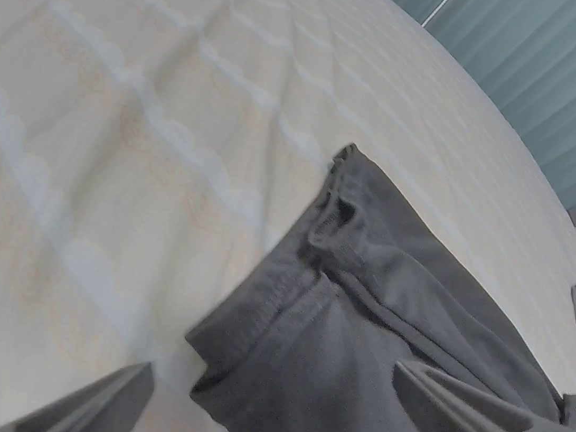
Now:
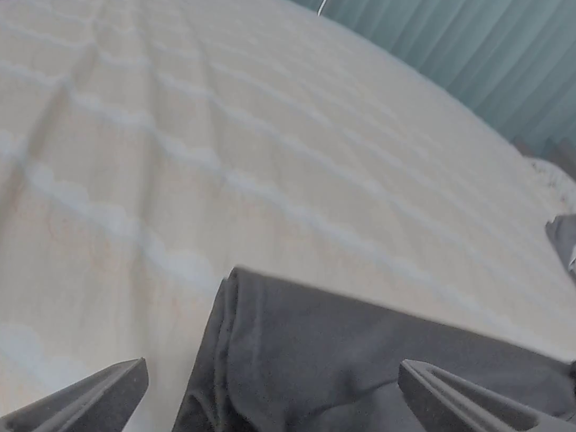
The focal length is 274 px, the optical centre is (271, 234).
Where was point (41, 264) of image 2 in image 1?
[204, 95]
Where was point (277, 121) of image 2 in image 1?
[377, 89]
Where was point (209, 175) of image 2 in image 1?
[326, 98]
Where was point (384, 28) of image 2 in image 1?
[478, 61]
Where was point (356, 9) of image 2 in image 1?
[457, 35]
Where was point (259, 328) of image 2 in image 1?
[353, 183]
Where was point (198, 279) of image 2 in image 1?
[310, 151]
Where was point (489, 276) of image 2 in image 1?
[511, 277]
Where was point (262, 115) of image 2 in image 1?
[366, 80]
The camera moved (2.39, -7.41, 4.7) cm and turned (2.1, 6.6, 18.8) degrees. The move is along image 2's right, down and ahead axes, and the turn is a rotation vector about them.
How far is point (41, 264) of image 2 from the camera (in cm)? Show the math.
In image 1: (204, 95)
Lens distortion: too large to triangulate
Depth by eye ≈ 10.5 cm
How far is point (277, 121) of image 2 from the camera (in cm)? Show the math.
In image 1: (377, 89)
Lens distortion: too large to triangulate
Depth by eye ≈ 24.8 cm
